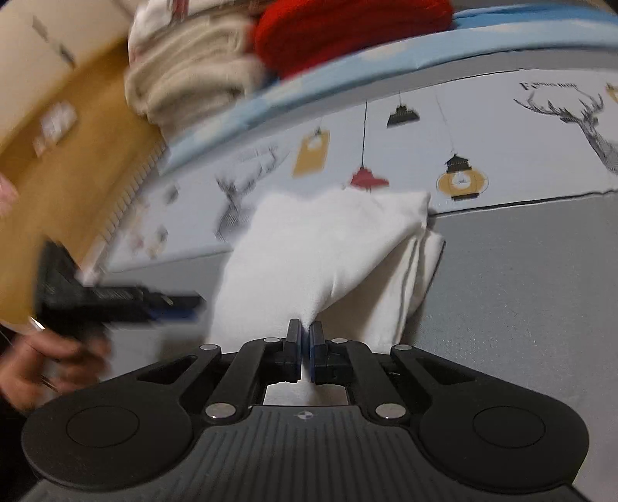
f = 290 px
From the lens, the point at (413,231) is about 22cm away.
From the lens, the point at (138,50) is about 70cm away.
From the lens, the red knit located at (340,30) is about 59cm away.
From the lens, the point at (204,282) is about 44cm away.
